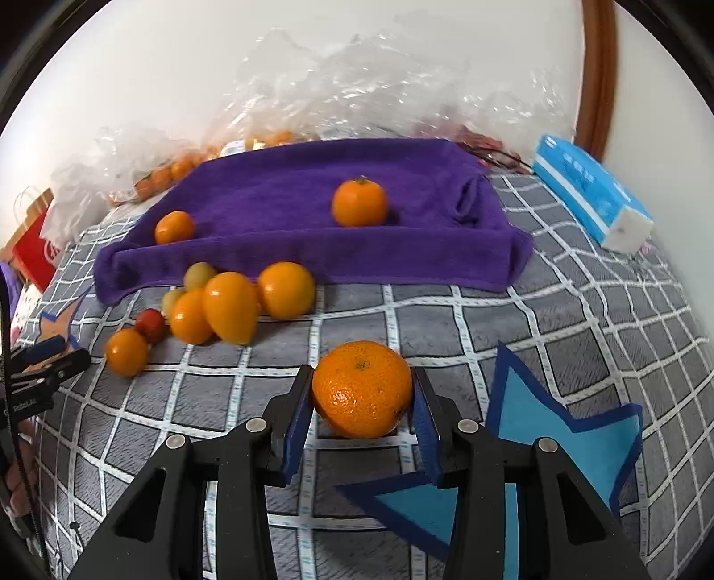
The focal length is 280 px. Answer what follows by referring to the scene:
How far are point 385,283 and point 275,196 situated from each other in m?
0.169

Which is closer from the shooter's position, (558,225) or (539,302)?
(539,302)

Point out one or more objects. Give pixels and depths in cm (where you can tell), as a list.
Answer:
- purple towel (313, 241): 15.8 cm
- large mandarin (361, 387): 9.5 cm
- blue tissue pack (589, 196)

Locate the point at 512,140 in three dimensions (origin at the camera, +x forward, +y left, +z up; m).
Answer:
(0.320, -0.231, 0.251)

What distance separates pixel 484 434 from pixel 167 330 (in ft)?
0.637

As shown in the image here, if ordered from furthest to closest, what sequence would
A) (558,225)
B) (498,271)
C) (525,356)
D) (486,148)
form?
(486,148), (558,225), (498,271), (525,356)

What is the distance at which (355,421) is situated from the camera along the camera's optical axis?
0.303ft

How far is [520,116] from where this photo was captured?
0.994 ft

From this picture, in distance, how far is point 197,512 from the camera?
49 mm

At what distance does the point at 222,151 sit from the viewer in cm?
34.6

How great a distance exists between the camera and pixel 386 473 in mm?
100

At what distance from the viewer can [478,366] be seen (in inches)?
5.21

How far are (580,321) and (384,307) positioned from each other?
125 mm

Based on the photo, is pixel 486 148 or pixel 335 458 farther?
pixel 486 148

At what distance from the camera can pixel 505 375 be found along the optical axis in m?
0.126

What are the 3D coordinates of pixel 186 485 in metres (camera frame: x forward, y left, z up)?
(0.050, 0.047, -0.048)

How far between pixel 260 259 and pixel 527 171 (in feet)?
1.182

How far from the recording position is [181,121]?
366 millimetres
